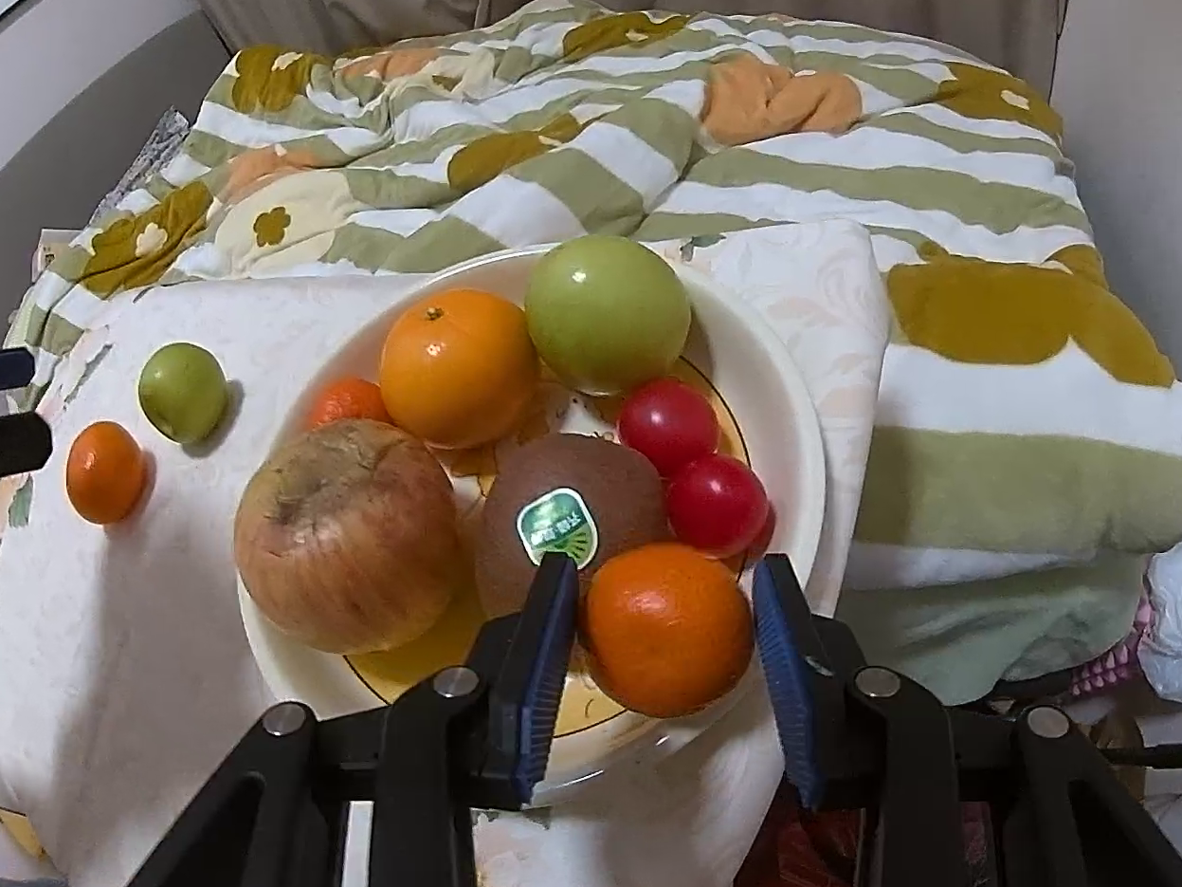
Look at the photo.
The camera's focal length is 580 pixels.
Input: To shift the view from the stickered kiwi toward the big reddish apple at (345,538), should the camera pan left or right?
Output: left
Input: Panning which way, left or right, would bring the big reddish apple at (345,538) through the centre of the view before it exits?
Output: left
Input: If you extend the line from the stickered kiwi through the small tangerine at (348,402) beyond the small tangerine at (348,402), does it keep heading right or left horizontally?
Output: left
